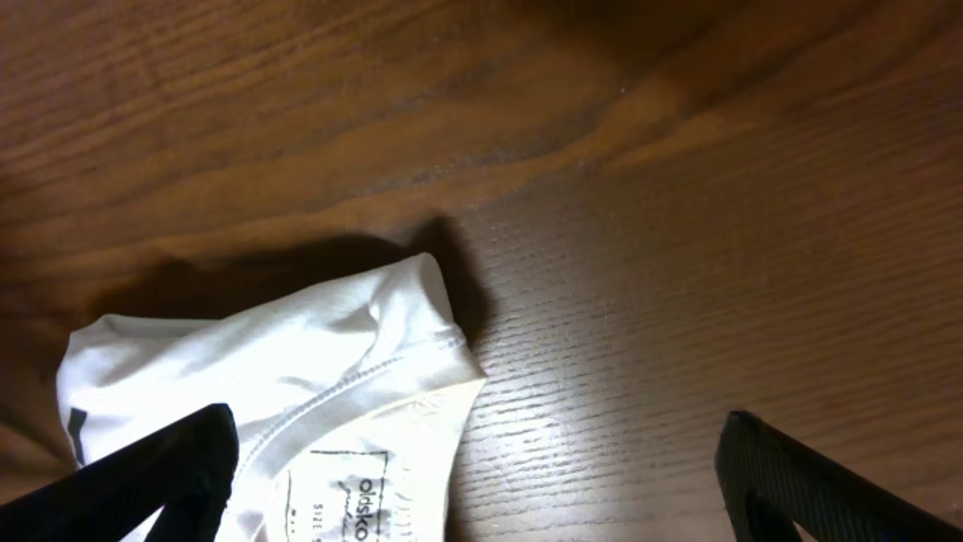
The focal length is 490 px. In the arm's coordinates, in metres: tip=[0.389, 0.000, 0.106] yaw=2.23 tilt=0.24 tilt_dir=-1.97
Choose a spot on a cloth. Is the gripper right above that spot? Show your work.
Cloth: at (346, 377)
Spot straight below the gripper: (511, 291)
Error right in the picture ≈ -0.059 m
Error up in the picture ≈ -0.025 m
Picture right, in the arm's axes = (cos(yaw), sin(yaw)) = (cos(2.23), sin(2.23)) = (-0.612, 0.790)
Picture up, in the arm's axes = (-sin(yaw), cos(yaw)) = (-0.790, -0.612)
Move = error right * picture right + error up * picture up = -0.059 * (-0.612, 0.790) + (-0.025) * (-0.790, -0.612) = (0.056, -0.031) m
Target = tip + move = (0.389, 0.000) + (0.056, -0.031) = (0.445, -0.031) m
Length of the move = sqrt(0.056^2 + (-0.031)^2) = 0.064 m
Lined up (within 0.02 m)? 0.064 >= 0.02, so no
